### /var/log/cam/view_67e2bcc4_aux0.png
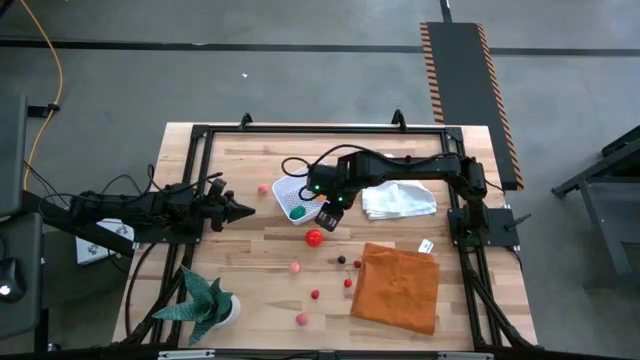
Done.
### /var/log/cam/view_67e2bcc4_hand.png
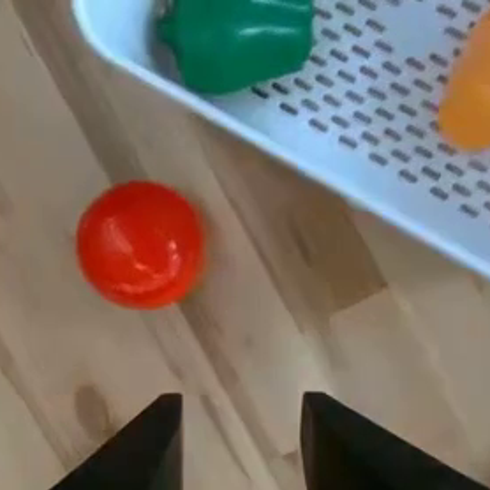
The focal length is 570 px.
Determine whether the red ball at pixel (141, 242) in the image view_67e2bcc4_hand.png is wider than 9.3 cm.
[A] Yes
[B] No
B

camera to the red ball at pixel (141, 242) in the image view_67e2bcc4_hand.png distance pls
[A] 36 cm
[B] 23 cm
B

